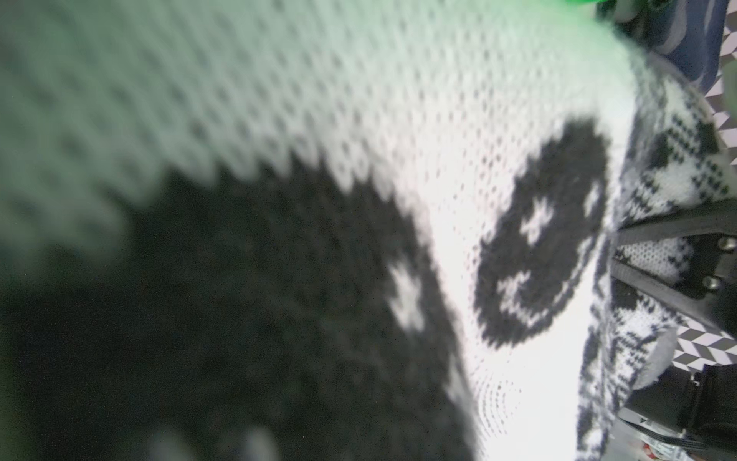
The photo places the knit at (x=438, y=139) at a depth of 58 mm.
The z-distance from the camera to point (x=513, y=252) is 84 mm.
By my estimate, point (x=539, y=328) is 109 mm from the camera.
